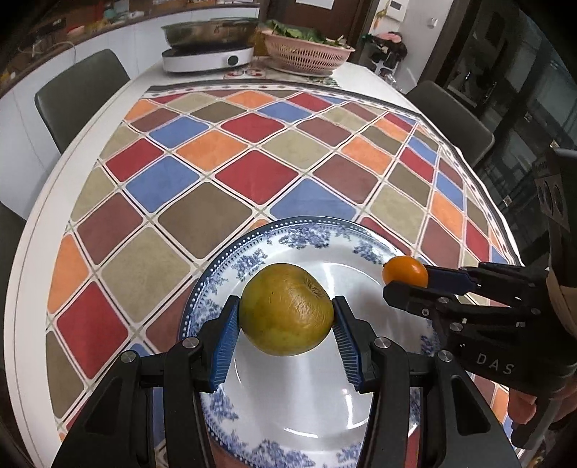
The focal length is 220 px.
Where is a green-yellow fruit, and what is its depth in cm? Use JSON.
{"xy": [285, 311], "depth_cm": 9.5}
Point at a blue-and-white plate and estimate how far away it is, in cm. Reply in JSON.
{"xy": [293, 412], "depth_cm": 12.3}
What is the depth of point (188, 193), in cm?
20.4
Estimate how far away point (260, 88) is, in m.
0.361
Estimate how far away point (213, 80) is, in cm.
36.7
